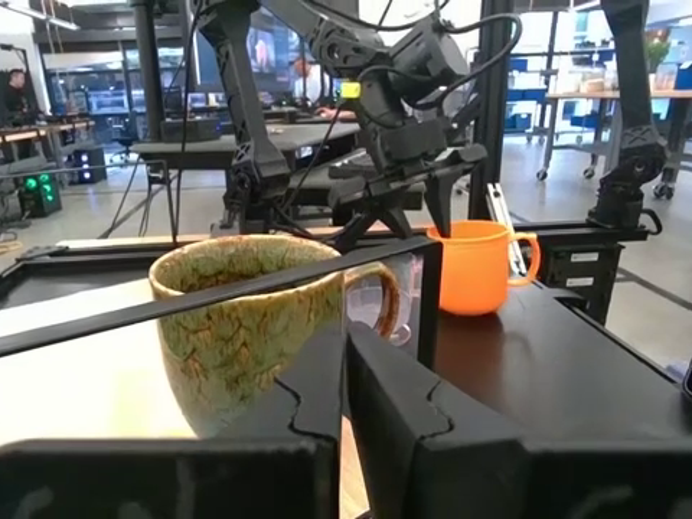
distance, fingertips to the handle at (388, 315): 18.0 centimeters
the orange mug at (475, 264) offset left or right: right 16.6 centimeters
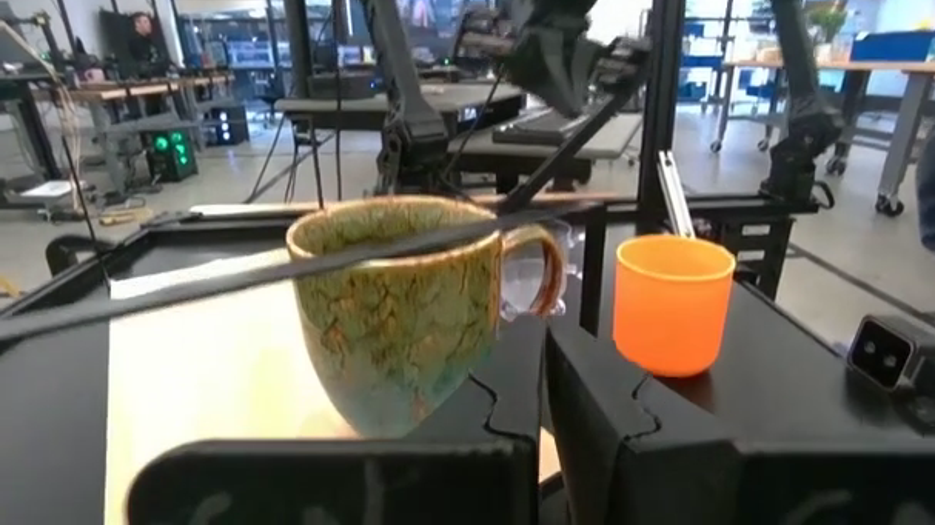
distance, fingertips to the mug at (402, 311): 10.8 centimeters
